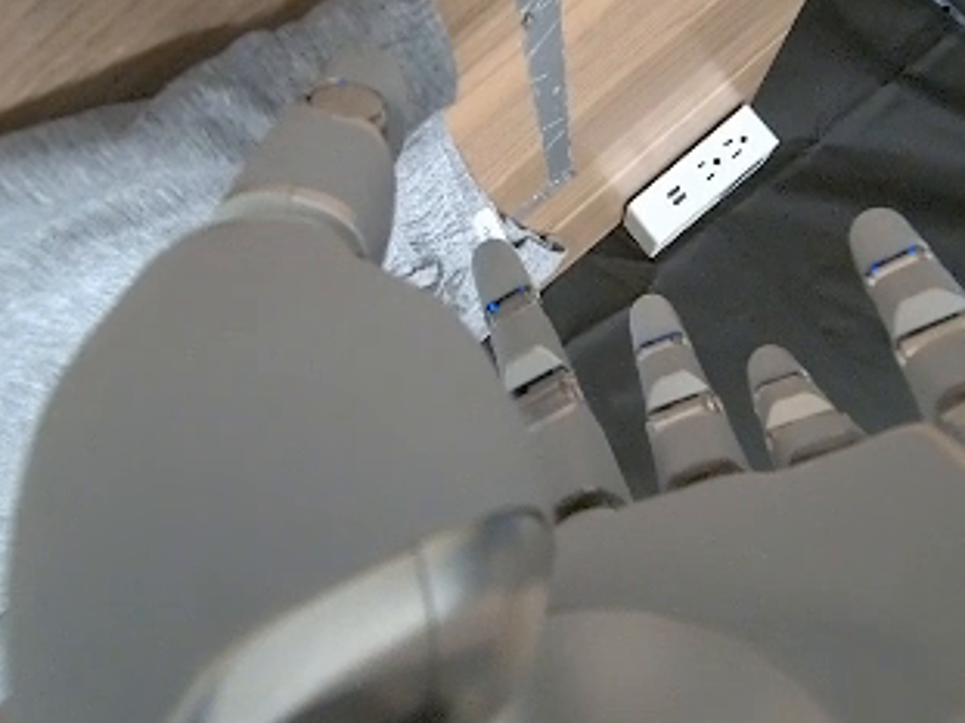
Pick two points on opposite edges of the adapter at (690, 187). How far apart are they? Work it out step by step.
Real span ~ 15.1 cm
Opposite edges: (634, 237), (764, 122)
Span in pixels = sqrt((764 - 634)**2 + (237 - 122)**2) = 174 px
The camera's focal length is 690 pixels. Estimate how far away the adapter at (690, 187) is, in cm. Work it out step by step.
Distance from the camera = focal length * real span / span in pixels = 690 * 15.1 / 174 = 59.9 cm
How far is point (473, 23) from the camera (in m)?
0.23
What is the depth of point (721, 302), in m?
0.68
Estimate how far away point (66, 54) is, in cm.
14.3
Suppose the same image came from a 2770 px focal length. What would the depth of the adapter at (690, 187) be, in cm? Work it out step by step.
Distance from the camera = focal length * real span / span in pixels = 2770 * 15.1 / 174 = 240.4 cm
